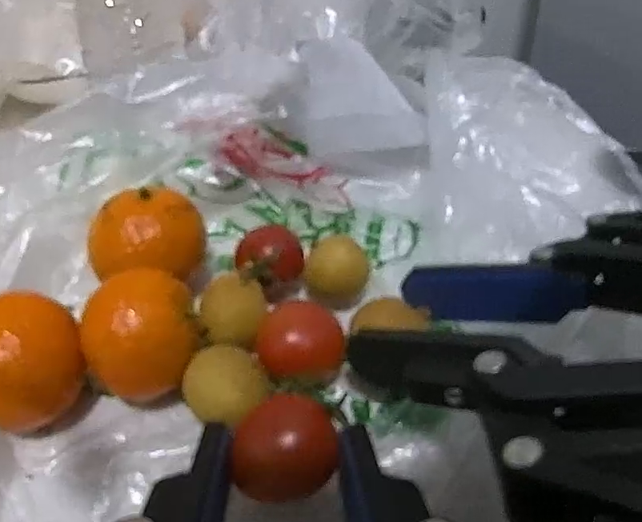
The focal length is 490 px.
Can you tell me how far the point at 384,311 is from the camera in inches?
5.98

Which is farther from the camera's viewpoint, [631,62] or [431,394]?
[631,62]

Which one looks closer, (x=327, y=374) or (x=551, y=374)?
(x=551, y=374)

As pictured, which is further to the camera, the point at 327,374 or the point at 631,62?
the point at 631,62

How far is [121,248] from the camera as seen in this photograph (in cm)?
15.8

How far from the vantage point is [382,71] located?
22.1cm

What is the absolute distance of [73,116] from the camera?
18.0 cm

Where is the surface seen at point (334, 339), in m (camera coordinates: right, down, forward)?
(0.004, 0.024, 0.148)

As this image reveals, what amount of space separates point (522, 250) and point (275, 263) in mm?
87

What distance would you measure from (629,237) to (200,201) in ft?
0.55

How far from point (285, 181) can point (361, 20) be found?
94mm

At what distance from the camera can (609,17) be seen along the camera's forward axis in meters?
0.44

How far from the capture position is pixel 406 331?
12.8cm

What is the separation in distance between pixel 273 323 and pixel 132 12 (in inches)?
7.55

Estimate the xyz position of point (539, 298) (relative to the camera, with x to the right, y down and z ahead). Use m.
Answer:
(0.063, 0.009, 0.133)

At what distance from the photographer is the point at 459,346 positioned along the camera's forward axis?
0.369 ft

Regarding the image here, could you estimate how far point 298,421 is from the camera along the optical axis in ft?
0.35

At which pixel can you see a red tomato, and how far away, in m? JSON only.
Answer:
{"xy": [284, 447], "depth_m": 0.102}
